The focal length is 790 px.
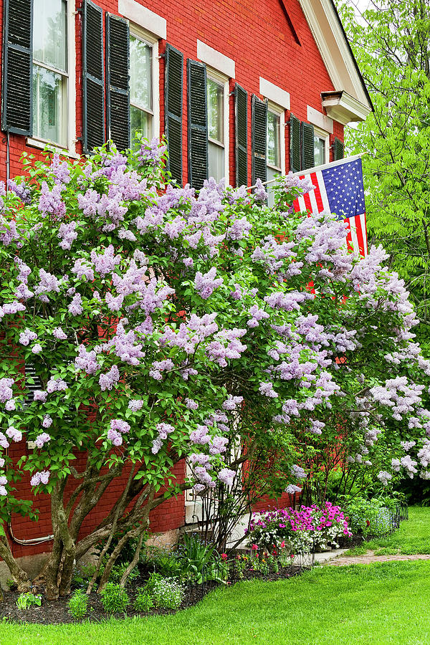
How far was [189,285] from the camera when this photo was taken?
740 cm

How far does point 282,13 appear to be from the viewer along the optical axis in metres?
15.4

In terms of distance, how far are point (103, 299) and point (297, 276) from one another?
2.89 m

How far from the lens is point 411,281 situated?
19.9 metres

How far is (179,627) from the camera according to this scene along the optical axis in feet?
24.0

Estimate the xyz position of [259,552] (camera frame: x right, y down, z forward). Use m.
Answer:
(0.62, 3.25, 11.13)

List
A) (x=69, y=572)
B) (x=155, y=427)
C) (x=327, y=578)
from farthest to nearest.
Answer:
1. (x=327, y=578)
2. (x=69, y=572)
3. (x=155, y=427)

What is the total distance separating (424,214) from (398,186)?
3.71ft

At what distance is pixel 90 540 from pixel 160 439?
2.27 metres

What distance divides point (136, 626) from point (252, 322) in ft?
9.80

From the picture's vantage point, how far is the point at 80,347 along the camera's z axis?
21.9 ft

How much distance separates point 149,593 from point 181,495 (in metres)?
3.11

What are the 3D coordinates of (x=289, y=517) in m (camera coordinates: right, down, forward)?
(1.11, 2.92, 11.83)

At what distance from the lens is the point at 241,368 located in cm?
802

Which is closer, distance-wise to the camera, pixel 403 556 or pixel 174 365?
pixel 174 365

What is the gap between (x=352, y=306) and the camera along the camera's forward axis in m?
9.47

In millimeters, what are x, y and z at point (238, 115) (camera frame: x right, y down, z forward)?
(396, -3526, 13414)

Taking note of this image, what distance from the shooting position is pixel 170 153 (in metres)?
11.6

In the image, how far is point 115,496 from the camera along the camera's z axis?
10156 millimetres

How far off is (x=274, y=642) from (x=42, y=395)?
9.64 feet

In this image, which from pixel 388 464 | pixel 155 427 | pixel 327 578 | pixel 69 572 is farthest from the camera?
pixel 388 464

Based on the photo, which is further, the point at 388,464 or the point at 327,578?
the point at 388,464

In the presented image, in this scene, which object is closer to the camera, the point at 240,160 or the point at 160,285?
the point at 160,285
